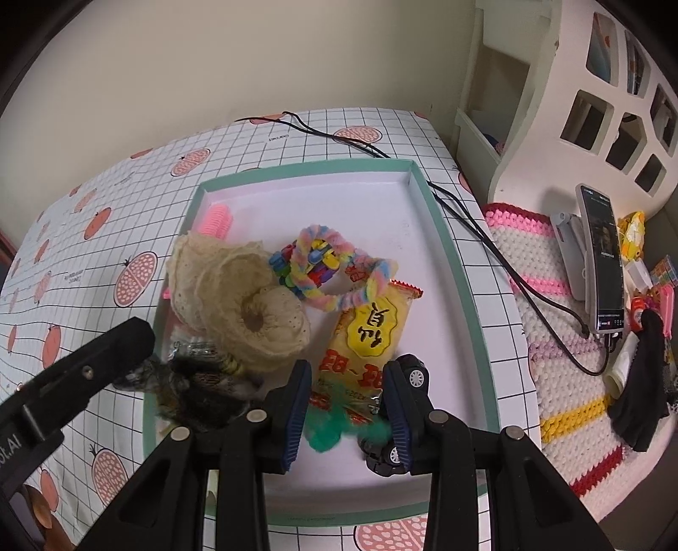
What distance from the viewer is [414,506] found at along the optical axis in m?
0.113

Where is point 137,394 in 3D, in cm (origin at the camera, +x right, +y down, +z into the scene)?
(-17.3, 8.0, 15.7)

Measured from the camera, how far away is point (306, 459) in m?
0.140

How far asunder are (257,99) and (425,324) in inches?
18.70

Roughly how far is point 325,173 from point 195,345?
7.79 inches

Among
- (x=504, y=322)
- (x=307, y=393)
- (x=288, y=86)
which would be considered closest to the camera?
(x=307, y=393)

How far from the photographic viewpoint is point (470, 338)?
160mm

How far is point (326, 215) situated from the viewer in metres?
0.230

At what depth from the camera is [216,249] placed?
153 millimetres

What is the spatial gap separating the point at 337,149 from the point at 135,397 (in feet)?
1.137

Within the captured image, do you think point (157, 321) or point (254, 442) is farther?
point (157, 321)

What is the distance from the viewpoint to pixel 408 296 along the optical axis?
168mm

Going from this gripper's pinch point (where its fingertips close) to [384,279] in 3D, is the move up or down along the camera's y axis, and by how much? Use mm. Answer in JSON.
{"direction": "up", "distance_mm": 47}

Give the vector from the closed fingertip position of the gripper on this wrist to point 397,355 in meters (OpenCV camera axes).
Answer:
(0.036, 0.002, 0.043)

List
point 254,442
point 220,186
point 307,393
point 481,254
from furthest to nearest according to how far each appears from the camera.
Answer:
point 220,186, point 481,254, point 307,393, point 254,442

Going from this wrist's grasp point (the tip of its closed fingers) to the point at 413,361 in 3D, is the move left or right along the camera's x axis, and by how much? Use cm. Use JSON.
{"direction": "right", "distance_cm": 3.8}

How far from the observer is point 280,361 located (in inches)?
5.24

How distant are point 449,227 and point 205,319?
218 mm

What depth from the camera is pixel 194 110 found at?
13.61 inches

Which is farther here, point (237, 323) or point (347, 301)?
point (347, 301)

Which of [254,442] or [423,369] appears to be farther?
[423,369]

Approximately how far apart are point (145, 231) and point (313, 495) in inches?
12.76

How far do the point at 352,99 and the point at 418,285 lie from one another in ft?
1.303

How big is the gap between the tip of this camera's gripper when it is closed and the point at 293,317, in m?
0.048

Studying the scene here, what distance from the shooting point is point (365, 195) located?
242 mm

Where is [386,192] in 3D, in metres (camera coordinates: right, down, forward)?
(0.043, -0.107, 0.245)

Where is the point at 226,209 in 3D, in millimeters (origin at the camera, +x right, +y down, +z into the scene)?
(-108, -83, 214)
